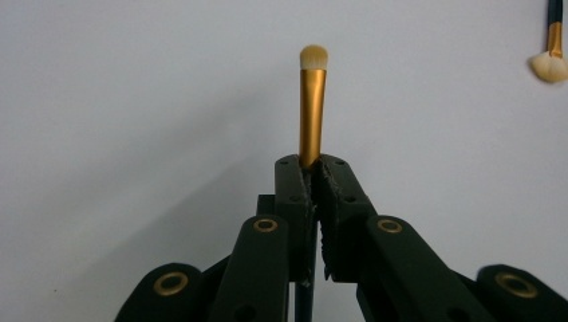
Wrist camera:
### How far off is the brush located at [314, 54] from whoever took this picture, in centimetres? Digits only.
9

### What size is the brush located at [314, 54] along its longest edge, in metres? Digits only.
0.04

